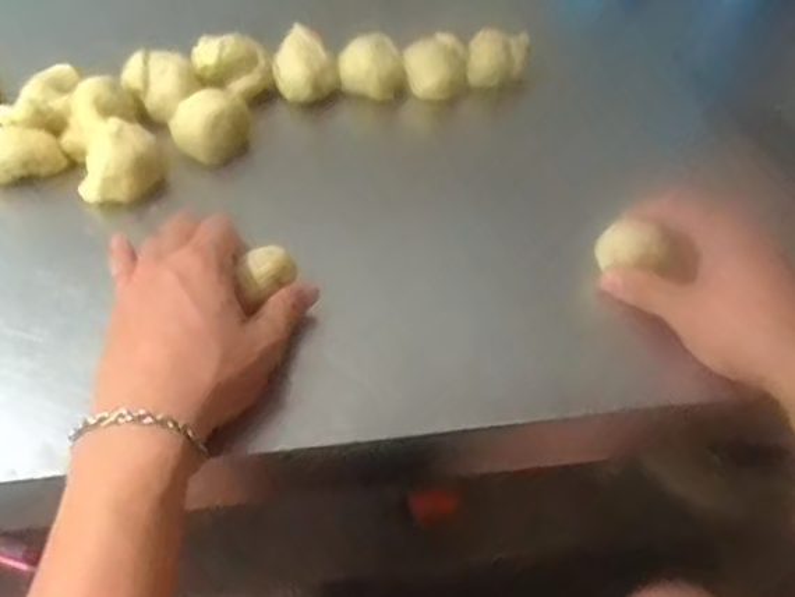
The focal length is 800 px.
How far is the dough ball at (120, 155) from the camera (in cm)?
52.9
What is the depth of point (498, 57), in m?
0.646
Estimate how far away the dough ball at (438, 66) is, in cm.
65.1
